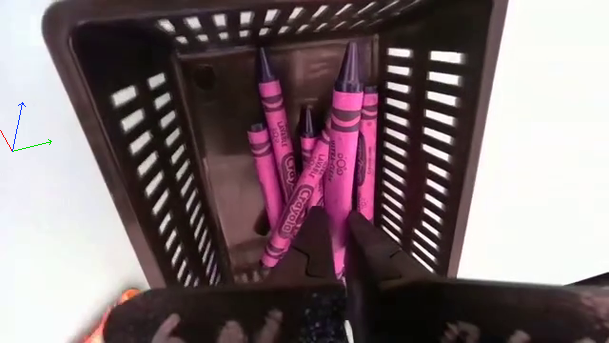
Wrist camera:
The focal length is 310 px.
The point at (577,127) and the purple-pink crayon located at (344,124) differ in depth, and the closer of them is the purple-pink crayon located at (344,124).
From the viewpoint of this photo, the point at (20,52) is 11 cm away.
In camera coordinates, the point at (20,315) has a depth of 16 cm.
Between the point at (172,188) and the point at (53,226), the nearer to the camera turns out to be the point at (172,188).
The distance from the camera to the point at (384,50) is 13 cm.
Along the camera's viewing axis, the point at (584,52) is 17 cm out.
